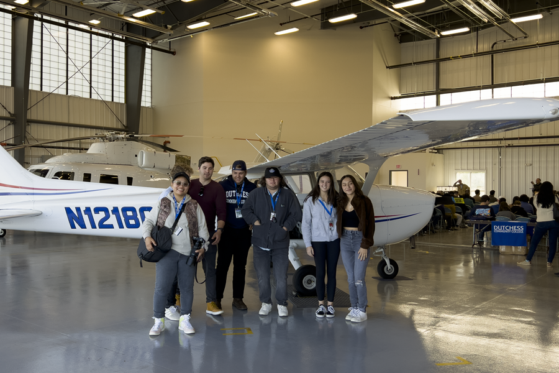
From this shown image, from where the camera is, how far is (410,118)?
342 cm

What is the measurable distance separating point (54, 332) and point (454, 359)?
11.0 feet

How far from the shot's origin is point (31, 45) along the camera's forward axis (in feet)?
55.4

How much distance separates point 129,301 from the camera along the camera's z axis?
17.2 feet

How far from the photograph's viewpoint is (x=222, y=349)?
369 cm

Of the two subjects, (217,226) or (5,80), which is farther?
(5,80)

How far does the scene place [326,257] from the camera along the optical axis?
14.9 feet

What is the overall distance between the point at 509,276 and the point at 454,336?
3.34 meters

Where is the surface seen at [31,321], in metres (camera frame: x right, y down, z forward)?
(-2.37, 1.29, 4.41)

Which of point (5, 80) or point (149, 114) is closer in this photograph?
point (5, 80)

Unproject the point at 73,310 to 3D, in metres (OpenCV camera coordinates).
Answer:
(-2.15, 1.30, 4.83)

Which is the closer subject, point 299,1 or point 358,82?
point 299,1

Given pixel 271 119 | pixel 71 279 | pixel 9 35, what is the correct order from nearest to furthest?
pixel 71 279
pixel 9 35
pixel 271 119

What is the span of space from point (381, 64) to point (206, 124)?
897 centimetres

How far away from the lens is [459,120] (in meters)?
3.48

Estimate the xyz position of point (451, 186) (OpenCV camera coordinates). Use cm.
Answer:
(894, -2, 2397)

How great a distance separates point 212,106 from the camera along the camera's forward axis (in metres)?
20.0

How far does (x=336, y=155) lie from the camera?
5.16 meters

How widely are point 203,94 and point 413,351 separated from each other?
697 inches

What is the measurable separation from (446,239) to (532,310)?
6958 mm

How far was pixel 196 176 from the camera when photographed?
12.7m

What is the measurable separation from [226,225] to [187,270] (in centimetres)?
76

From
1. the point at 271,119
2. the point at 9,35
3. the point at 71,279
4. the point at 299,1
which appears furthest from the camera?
the point at 271,119
